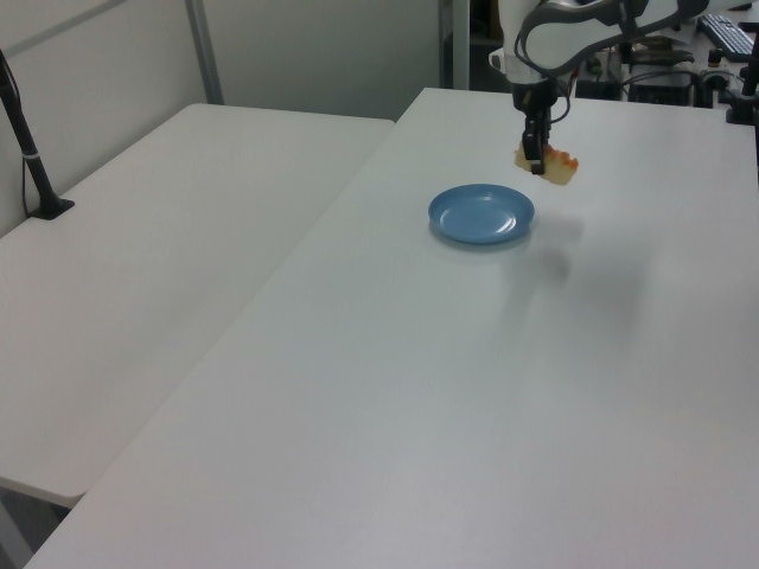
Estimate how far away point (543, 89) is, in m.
1.19
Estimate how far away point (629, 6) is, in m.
0.94
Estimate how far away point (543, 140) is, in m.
1.25
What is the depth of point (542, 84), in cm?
119.2
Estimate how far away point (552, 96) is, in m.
1.21
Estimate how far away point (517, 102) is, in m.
1.22
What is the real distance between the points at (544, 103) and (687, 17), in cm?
30.4
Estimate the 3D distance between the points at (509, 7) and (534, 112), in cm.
18.1
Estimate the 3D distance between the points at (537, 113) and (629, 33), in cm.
26.0
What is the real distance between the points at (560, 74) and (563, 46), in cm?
5.1
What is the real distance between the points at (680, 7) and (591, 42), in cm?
11.9
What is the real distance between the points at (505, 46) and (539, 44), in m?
0.15
